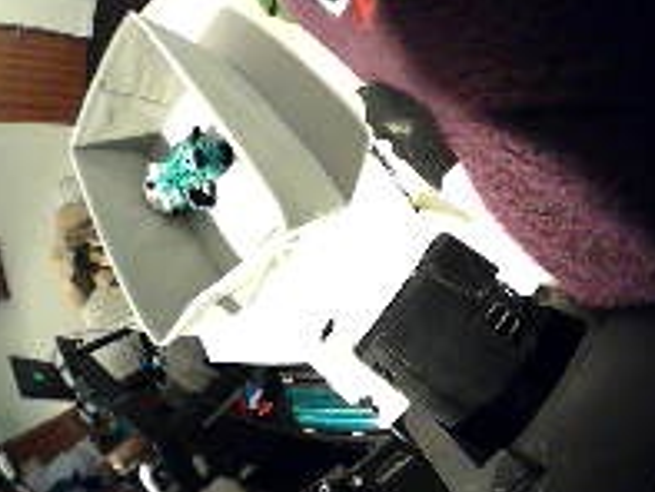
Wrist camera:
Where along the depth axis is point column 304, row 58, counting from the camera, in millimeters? approximately 270 mm
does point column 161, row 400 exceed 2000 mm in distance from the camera no
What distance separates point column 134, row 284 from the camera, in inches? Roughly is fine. approximately 9 in
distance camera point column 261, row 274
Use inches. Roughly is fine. approximately 9 in
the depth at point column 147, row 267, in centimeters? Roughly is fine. approximately 27 cm
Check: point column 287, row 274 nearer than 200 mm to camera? no
